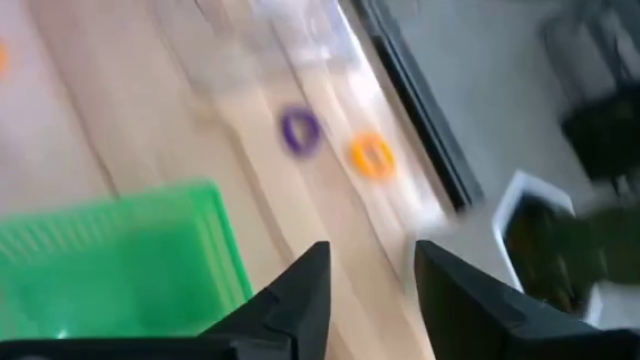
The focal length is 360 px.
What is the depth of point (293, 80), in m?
0.411
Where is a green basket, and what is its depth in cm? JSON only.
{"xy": [119, 268], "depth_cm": 27.5}
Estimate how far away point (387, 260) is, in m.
0.397
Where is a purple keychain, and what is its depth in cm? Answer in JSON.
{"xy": [298, 115], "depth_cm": 39.6}
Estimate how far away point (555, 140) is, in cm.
239.7
